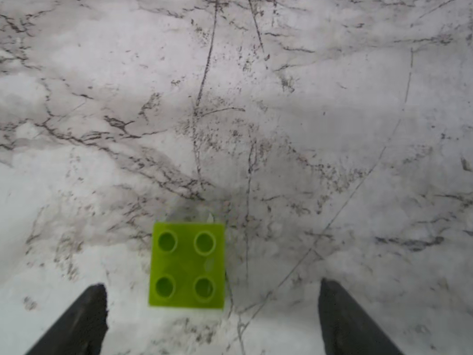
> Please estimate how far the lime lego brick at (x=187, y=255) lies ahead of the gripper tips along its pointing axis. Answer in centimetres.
2.8
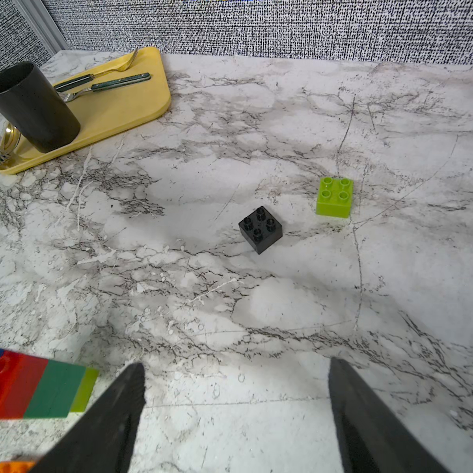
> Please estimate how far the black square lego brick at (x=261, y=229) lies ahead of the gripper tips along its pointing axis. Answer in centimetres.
17.1
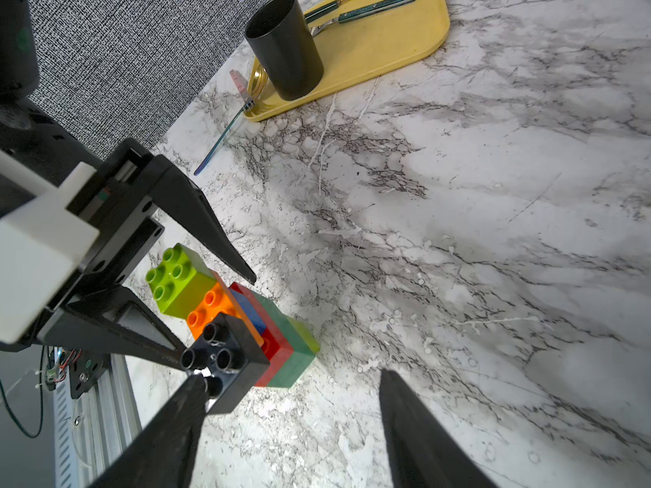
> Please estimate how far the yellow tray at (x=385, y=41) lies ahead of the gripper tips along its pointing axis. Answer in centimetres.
39.1
